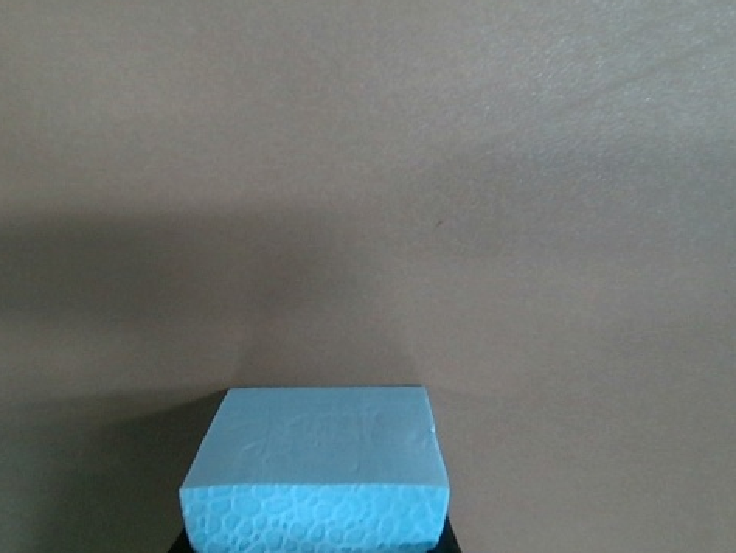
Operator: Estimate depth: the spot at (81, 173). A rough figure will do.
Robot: 0.17 m.
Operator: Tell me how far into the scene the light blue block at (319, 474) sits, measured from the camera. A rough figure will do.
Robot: 0.12 m.
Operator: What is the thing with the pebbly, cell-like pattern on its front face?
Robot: It looks like a light blue piece of foam with a blocky shape.
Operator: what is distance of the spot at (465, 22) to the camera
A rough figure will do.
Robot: 0.16 m.
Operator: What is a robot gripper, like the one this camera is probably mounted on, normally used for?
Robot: Grasping and holding objects
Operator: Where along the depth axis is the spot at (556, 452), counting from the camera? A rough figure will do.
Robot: 0.19 m.
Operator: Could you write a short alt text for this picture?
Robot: A light blue, foam-like block at the bottom of the view, against a plain grey-brown surface with soft shadows.
